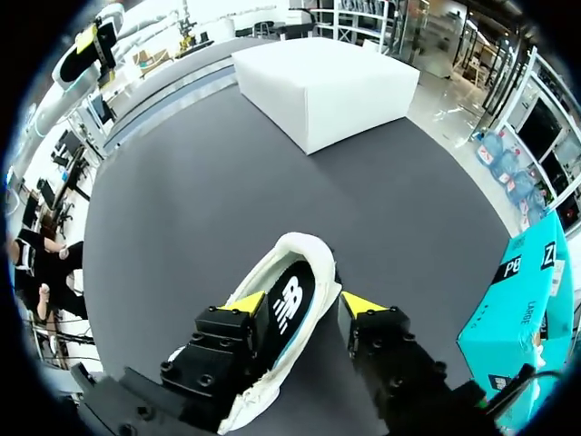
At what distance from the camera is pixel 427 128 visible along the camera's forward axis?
1548mm

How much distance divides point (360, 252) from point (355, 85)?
25.3cm

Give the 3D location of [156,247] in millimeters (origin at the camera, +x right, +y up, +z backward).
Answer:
(-263, -43, -264)

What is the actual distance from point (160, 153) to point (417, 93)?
10.188 ft

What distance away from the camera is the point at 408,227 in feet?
0.871

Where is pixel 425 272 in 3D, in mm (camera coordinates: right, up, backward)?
(179, -73, -235)

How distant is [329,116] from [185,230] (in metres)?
0.299

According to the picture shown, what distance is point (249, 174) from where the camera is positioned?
1.036 ft

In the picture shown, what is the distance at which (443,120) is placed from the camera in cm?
166.3

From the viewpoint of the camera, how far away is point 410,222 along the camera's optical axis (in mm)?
268

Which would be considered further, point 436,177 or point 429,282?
point 436,177

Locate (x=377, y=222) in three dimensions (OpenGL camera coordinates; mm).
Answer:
(109, 2, -271)

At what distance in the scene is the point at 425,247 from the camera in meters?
0.251

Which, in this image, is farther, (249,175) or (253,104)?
(253,104)

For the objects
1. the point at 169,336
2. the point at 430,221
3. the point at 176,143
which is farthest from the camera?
the point at 176,143

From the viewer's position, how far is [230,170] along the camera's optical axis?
1.060 feet

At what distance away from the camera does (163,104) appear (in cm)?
56.7

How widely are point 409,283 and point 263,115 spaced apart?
0.448 m

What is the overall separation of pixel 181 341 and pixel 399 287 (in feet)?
1.078

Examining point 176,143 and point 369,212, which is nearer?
point 369,212

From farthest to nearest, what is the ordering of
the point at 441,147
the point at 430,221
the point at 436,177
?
the point at 441,147
the point at 436,177
the point at 430,221

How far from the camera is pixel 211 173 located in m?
0.324

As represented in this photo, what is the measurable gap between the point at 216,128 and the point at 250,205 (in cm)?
25.9
